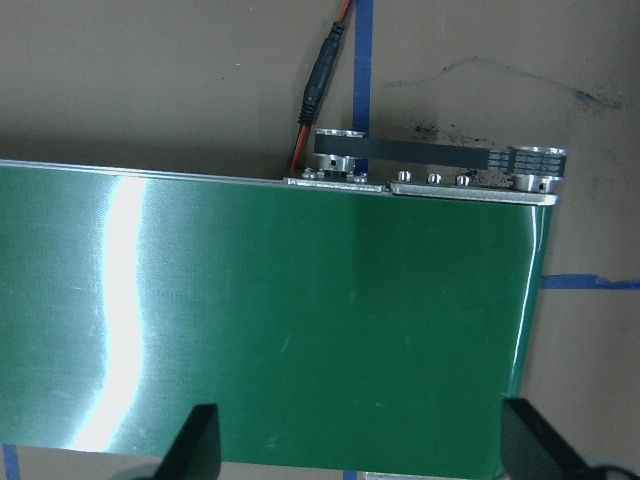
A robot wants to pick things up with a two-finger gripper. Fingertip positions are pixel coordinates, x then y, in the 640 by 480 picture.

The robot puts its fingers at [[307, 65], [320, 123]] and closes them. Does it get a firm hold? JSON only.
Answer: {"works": false, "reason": "slips"}

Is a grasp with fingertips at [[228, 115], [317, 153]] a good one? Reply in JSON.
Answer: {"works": false, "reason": "slips"}

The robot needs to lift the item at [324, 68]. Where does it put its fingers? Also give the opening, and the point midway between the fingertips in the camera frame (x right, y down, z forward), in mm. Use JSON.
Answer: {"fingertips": [[286, 85], [340, 105]], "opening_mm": 33, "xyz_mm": [-7, -83, 272]}

